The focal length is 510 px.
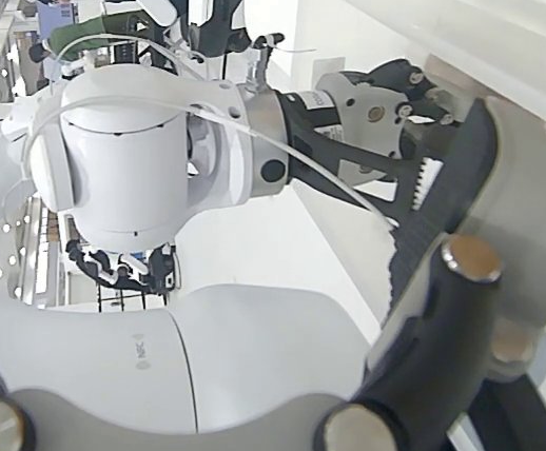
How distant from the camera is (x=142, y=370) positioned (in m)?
0.48

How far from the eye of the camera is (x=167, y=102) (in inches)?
10.66

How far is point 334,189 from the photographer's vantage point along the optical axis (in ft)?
1.05

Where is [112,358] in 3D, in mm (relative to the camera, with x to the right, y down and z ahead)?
(-143, 122, 485)

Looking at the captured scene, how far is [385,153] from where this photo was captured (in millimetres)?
349

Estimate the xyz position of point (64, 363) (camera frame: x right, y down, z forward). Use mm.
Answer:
(-182, 124, 466)

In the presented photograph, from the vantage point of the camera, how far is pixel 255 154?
11.87 inches

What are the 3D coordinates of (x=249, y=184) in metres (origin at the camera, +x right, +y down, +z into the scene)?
(-0.010, -0.025, 0.309)

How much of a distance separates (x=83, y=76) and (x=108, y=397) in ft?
0.98

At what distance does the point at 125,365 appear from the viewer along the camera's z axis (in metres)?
0.48

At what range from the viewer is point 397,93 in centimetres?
33.0

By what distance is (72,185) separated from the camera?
29.1 cm

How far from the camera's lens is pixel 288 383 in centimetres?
51.4
